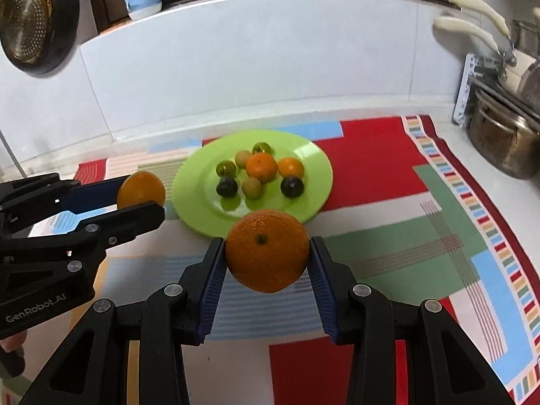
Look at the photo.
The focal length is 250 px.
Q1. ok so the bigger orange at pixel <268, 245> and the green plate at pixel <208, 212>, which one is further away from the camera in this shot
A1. Looks like the green plate.

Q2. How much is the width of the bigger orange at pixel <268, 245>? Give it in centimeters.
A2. Close to 3.8 cm.

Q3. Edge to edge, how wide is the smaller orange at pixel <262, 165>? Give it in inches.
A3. roughly 1.7 in

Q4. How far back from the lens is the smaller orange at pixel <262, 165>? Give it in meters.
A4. Maybe 0.321 m.

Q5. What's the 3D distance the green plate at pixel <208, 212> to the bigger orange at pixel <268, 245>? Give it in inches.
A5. About 8.2 in apart.

